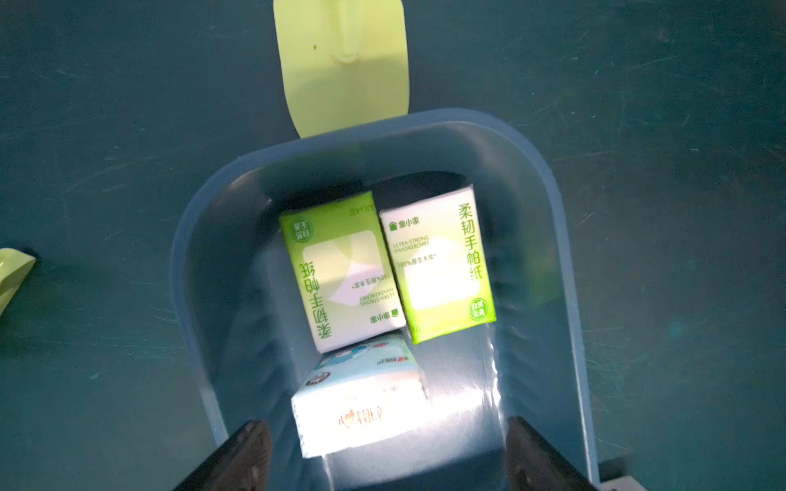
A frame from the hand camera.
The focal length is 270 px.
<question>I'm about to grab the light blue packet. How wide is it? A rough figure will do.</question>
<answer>55 mm</answer>
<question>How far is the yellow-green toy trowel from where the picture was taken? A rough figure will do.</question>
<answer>151 mm</answer>
